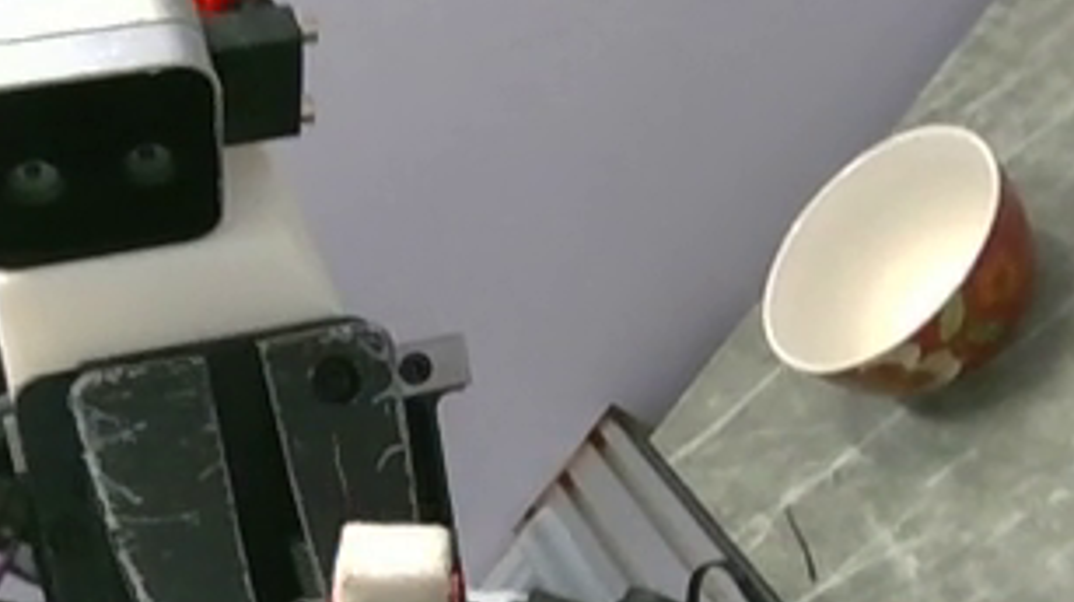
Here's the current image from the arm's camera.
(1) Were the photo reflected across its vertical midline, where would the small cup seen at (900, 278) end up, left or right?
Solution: left
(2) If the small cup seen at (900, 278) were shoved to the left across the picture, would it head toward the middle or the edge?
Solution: the middle
